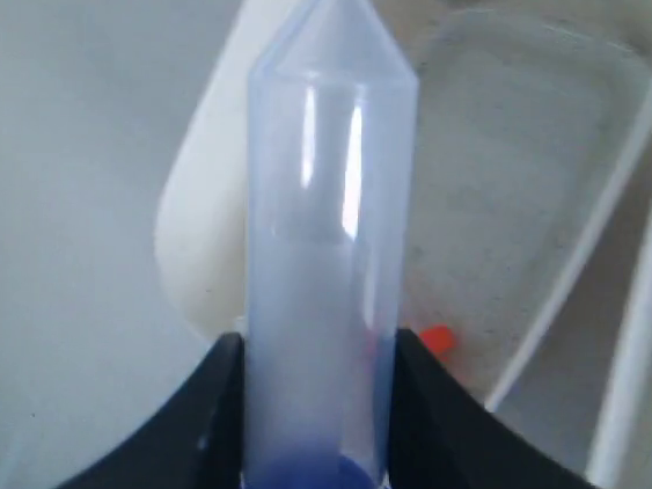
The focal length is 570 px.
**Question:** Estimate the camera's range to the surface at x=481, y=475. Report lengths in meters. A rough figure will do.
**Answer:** From where the picture was taken, the surface at x=481, y=475 is about 0.07 meters away.

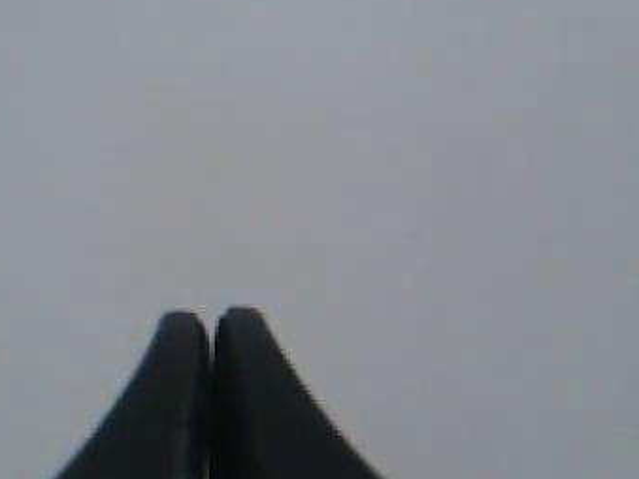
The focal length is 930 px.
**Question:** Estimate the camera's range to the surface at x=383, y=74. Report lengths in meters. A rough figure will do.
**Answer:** From where the picture was taken, the surface at x=383, y=74 is about 0.39 meters away.

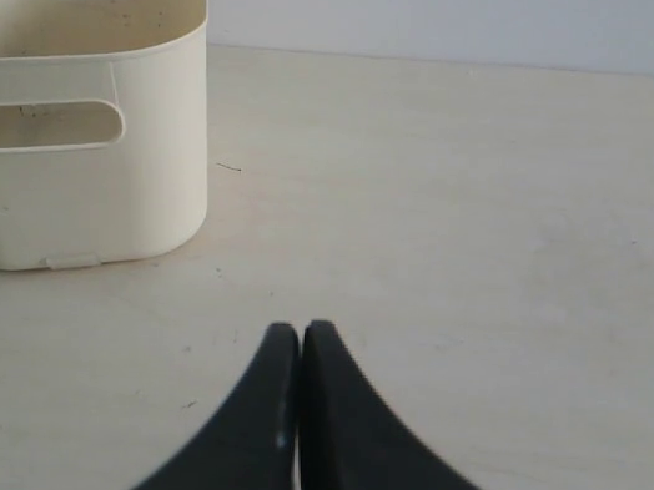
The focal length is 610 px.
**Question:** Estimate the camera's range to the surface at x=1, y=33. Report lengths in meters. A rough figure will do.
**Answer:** From where the picture was taken, the surface at x=1, y=33 is about 0.47 meters away.

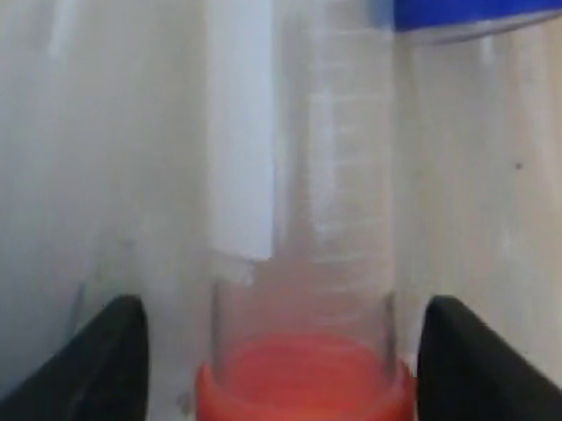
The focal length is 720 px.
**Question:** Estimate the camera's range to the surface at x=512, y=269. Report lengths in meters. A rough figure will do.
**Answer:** From where the picture was taken, the surface at x=512, y=269 is about 0.14 meters away.

